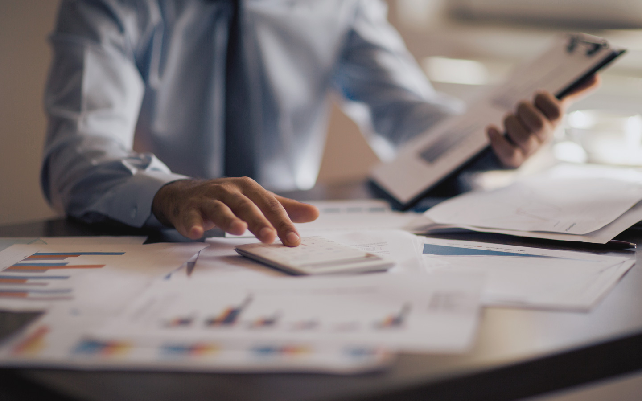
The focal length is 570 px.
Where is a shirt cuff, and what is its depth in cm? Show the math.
Location: (141, 198)
Endpoints: (121, 221), (164, 173)
Size in the image = sqrt((164 - 121)^2 + (221 - 173)^2) = 64 px
Physical size ≈ 7.6 cm
Depth = focal length * physical size / size in the image = 570 * 7.6 / 64 = 67.7 cm
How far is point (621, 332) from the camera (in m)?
0.397
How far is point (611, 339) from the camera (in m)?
0.389
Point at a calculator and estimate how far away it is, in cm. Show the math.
Location: (315, 257)
Endpoints: (234, 249), (393, 262)
Size in the image = sqrt((393 - 234)^2 + (262 - 249)^2) = 160 px
Physical size ≈ 14.1 cm
Depth = focal length * physical size / size in the image = 570 * 14.1 / 160 = 50.2 cm
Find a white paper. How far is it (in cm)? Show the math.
Location: (311, 312)
Endpoints: (96, 331), (475, 308)
Size in the image = sqrt((475 - 96)^2 + (331 - 308)^2) = 380 px
Physical size ≈ 26.6 cm
Depth = focal length * physical size / size in the image = 570 * 26.6 / 380 = 39.9 cm
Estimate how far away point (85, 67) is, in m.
0.894
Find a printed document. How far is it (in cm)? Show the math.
Location: (529, 272)
Endpoints: (423, 257), (614, 284)
Size in the image = sqrt((614 - 423)^2 + (284 - 257)^2) = 193 px
Physical size ≈ 16.7 cm
Depth = focal length * physical size / size in the image = 570 * 16.7 / 193 = 49.3 cm
